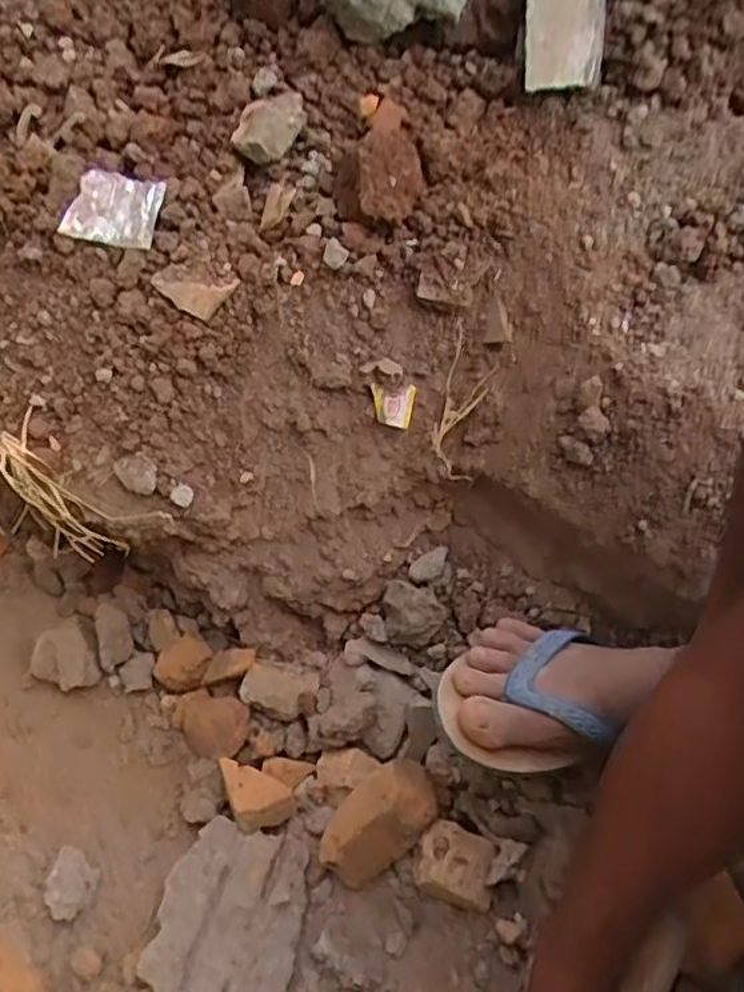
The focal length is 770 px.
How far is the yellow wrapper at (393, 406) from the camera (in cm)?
60.1
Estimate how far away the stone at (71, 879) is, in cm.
65.2
